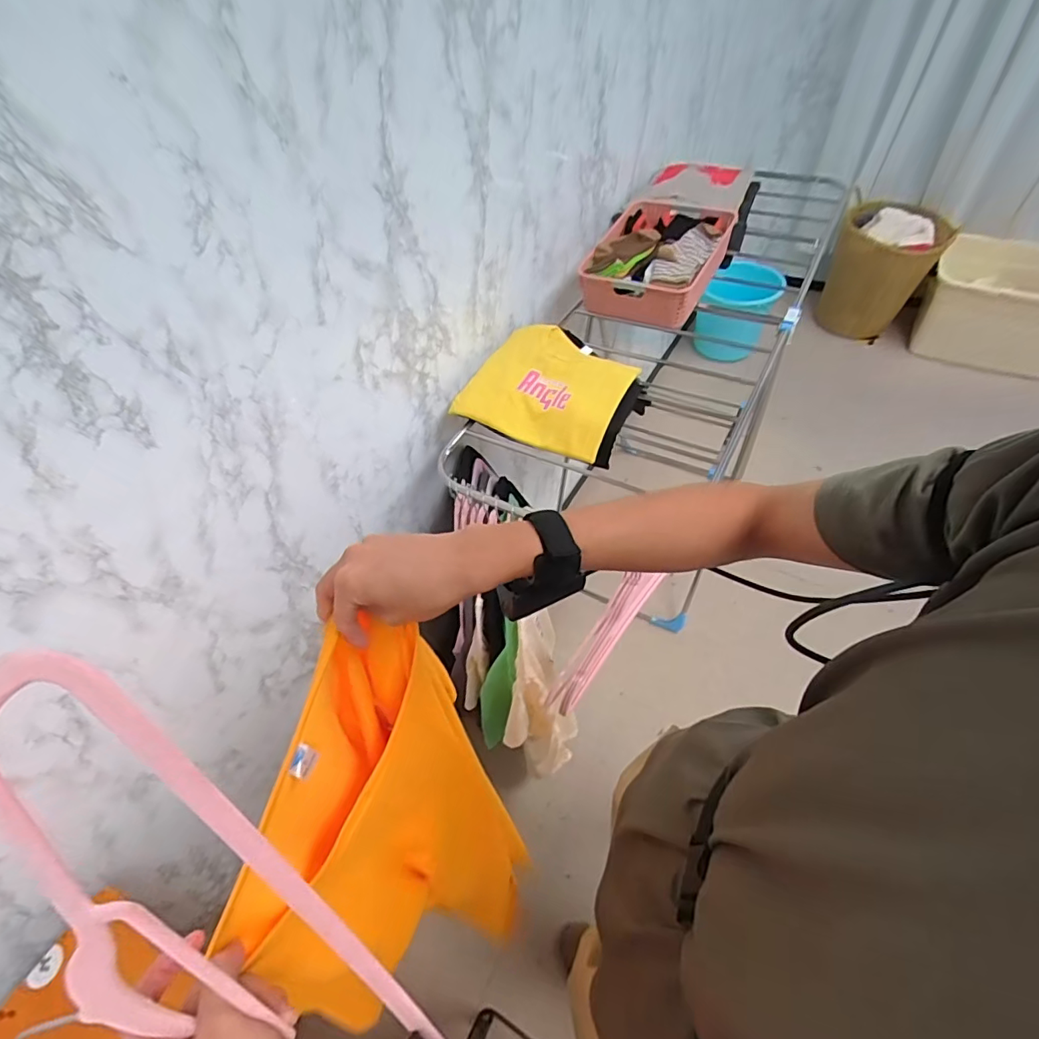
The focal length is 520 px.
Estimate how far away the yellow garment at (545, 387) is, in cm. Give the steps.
Edge pixels: (482, 364), (624, 423)
True size ≈ 29.4 cm
Apparent size = sqrt((624 - 482)^2 + (423 - 364)^2) = 154 px
Depth = focal length * true size / apparent size = 520 * 29.4 / 154 = 99.3 cm
